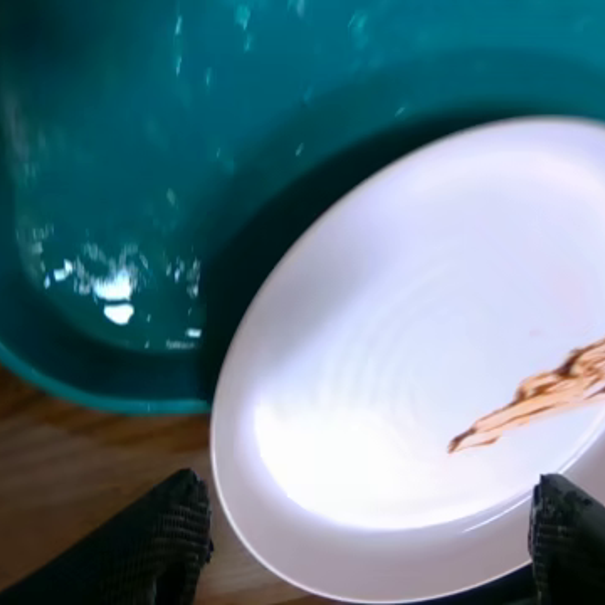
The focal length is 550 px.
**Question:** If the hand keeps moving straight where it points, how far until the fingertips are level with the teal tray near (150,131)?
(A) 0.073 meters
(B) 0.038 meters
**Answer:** A

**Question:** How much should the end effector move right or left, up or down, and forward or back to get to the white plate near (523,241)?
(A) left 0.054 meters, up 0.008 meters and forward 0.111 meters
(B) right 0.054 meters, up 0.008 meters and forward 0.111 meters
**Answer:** B

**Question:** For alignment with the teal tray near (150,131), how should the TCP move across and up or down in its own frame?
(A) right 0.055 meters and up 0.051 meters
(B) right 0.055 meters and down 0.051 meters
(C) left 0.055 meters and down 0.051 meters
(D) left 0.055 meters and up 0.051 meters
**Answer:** D

